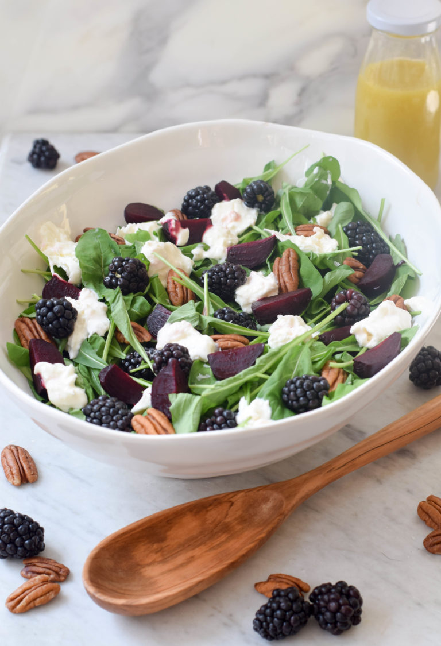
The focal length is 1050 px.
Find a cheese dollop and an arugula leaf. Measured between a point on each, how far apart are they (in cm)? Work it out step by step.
Cheese dollop: pixel (86, 319), depth ≈ 58.4 cm
Arugula leaf: pixel (95, 258), depth ≈ 61.6 cm
Difference in the image plane ≈ 3.6 cm
Depth difference = 61.6 − 58.4 = 3.2 cm
Distance = √(difference in the image plane² + depth difference²) = √(3.6² + 3.2²) = 4.8 cm
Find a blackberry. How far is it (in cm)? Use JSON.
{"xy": [282, 614], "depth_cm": 48.2}
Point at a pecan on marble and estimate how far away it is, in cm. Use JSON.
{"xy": [281, 584], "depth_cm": 50.4}
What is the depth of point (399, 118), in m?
0.717
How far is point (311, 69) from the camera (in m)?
0.832
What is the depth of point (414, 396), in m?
0.606
